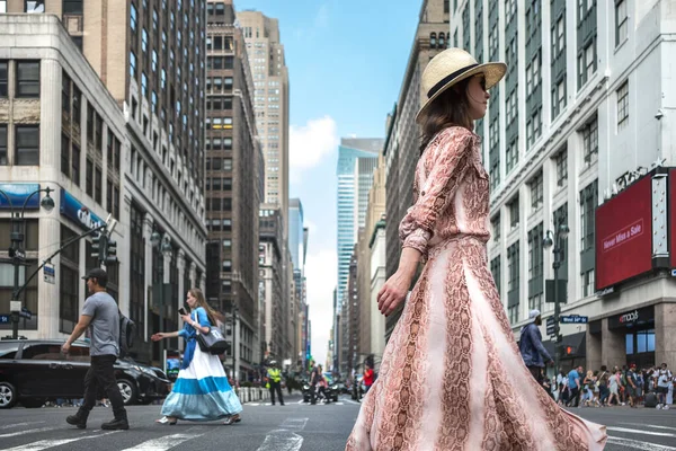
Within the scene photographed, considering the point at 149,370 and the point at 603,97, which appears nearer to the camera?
the point at 149,370

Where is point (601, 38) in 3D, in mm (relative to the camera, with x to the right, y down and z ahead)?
(10038, -7115, 36438)

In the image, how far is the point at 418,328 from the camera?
409cm

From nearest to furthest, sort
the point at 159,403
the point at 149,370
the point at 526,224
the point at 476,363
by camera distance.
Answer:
the point at 476,363 → the point at 149,370 → the point at 159,403 → the point at 526,224

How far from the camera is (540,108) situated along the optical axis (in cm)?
4672

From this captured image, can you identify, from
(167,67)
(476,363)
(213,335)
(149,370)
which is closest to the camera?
(476,363)

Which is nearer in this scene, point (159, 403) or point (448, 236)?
point (448, 236)

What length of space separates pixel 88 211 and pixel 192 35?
3924 centimetres

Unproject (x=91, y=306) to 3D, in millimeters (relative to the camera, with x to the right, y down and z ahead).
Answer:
(-2640, 864, 10242)

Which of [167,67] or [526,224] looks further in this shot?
[167,67]

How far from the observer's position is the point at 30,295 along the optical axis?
36.6 meters

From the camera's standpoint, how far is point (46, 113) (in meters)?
37.6

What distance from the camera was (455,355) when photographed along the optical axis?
13.1 ft

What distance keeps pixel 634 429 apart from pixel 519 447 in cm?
897

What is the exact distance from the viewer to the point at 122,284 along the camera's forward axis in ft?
162

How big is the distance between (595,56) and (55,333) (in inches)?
933

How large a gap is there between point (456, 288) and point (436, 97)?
930 millimetres

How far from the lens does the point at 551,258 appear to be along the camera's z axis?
43656 millimetres

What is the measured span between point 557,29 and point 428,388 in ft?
139

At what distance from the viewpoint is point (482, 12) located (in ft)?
207

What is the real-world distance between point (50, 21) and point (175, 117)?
30503 millimetres

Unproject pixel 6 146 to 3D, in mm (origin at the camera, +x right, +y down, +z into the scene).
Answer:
(-13073, -3130, 37625)

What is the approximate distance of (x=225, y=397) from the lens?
11938 millimetres
